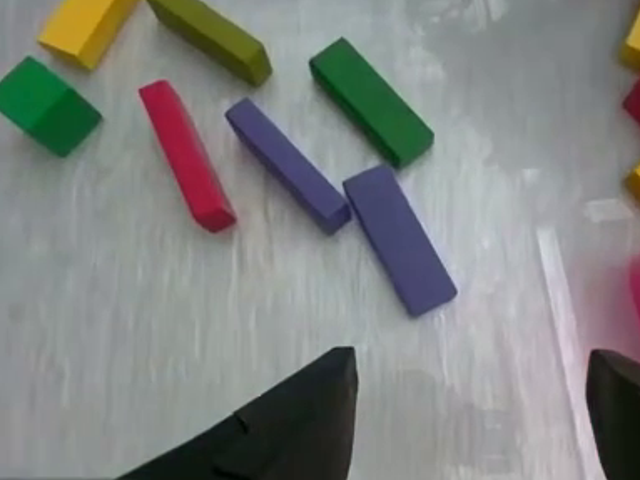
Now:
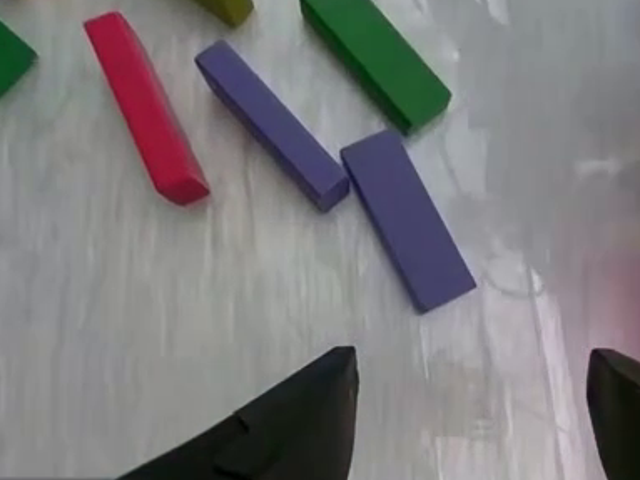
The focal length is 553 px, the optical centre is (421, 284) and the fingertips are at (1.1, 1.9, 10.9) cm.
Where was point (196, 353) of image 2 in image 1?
[225, 356]
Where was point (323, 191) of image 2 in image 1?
[328, 217]
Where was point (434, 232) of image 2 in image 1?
[421, 249]
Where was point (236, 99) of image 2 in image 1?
[258, 145]
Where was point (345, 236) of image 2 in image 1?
[348, 254]
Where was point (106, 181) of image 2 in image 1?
[153, 214]
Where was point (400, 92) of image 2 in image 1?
[391, 135]
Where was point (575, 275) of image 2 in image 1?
[544, 281]
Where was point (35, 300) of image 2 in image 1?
[95, 312]
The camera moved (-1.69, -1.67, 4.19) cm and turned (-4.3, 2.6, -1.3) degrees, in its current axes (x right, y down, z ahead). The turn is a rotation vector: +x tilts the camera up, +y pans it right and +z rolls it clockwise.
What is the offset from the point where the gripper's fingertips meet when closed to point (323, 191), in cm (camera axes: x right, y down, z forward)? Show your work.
In image 1: (328, 217)
Lens distortion: small
With the camera's turn undone = (328, 217) rotated by (4.3, -2.6, 1.3) degrees = (303, 171)
Disparity in x = 303 − 323 = -20 px
Pixels from centre = 303 − 421 = -118 px
Depth = (focal length × move right − pixels from centre × move ahead) ÷ disparity = (553 × (-1.69) − (-118) × 4.19) ÷ (-20) = (-934.57 − (-494.42)) ÷ (-20) = -440.15 ÷ (-20) = 22.0 cm
Right of the camera = (x − centre x) × depth ÷ focal length = (323 − 421) × 22.0 ÷ 553 = -3.9 cm
Down from the camera = (y − centre y) × depth ÷ focal length = (191 − 284) × 22.0 ÷ 553 = -3.7 cm
From the fingertips = (right, down, depth) − fingertips = (-3.9, -3.7, 22.0) − (1.1, 1.9, 10.9) = (-5.0, -5.6, 11.1) cm
Would the fingertips close on that exact spot? no
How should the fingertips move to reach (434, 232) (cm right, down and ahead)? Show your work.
In image 1: (421, 249)
Lens distortion: small
With the camera's turn undone = (421, 249) rotated by (4.3, -2.6, 1.3) degrees = (397, 207)
Disparity in x = 397 − 434 = -37 px
Pixels from centre = 397 − 421 = -24 px
Depth = (focal length × move right − pixels from centre × move ahead) ÷ disparity = (553 × (-1.69) − (-24) × 4.19) ÷ (-37) = (-934.57 − (-100.56)) ÷ (-37) = -834.01 ÷ (-37) = 22.5 cm
Right of the camera = (x − centre x) × depth ÷ focal length = (434 − 421) × 22.5 ÷ 553 = 0.5 cm
Down from the camera = (y − centre y) × depth ÷ focal length = (232 − 284) × 22.5 ÷ 553 = -2.1 cm
From the fingertips = (right, down, depth) − fingertips = (0.5, -2.1, 22.5) − (1.1, 1.9, 10.9) = (-0.6, -4.0, 11.6) cm
Would the fingertips close on that exact spot? no
